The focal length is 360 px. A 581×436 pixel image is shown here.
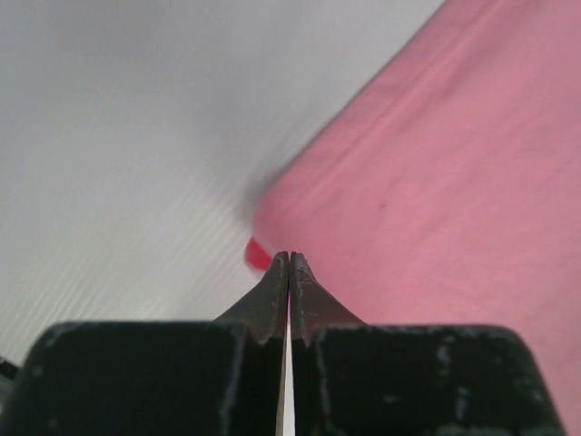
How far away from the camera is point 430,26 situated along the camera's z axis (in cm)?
18.4

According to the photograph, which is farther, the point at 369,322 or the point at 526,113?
the point at 369,322

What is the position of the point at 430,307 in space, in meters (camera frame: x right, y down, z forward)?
(0.094, 0.059, 0.229)

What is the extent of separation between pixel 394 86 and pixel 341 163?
50 millimetres

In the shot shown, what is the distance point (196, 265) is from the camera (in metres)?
0.223

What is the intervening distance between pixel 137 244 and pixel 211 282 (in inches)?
2.04

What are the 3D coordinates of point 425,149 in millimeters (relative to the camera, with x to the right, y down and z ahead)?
(79, -40, 200)

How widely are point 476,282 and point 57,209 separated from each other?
266 mm

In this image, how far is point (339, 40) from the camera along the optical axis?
0.188 meters

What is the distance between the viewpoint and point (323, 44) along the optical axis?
0.619ft

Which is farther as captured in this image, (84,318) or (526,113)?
(84,318)

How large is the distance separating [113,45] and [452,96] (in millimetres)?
186

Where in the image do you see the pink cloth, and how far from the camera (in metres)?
[436,182], 0.206 metres

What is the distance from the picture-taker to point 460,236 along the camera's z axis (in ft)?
0.708

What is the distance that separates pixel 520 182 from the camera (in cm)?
20.6

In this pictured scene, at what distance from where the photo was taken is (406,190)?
8.17 inches

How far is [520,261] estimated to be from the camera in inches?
8.66
